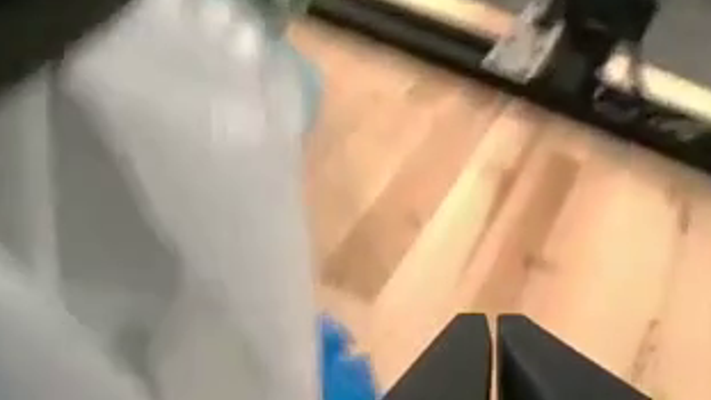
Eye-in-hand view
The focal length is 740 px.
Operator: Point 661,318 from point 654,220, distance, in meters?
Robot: 0.121
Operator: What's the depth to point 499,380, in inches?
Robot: 3.5
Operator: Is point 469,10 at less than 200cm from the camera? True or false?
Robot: True.
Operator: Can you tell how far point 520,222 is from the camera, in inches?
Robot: 23.0
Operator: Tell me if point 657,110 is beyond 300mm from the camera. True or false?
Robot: True.
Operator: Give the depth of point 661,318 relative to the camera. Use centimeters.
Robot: 52.9
